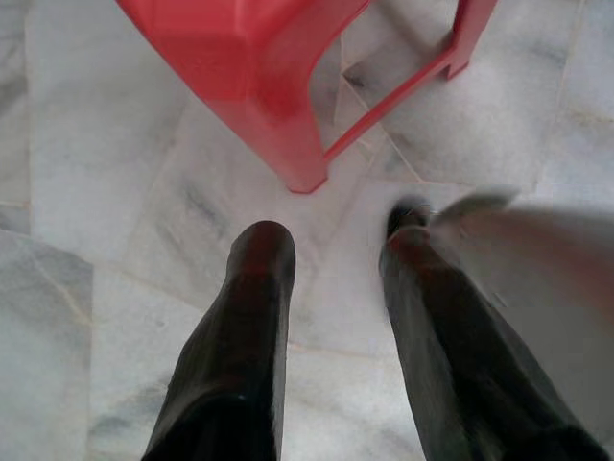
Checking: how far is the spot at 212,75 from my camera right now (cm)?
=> around 20.1cm
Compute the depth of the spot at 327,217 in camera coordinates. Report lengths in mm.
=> around 632mm
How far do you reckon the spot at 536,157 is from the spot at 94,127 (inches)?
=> around 28.6in
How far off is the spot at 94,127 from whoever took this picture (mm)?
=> around 669mm
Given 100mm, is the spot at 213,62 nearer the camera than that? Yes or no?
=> no
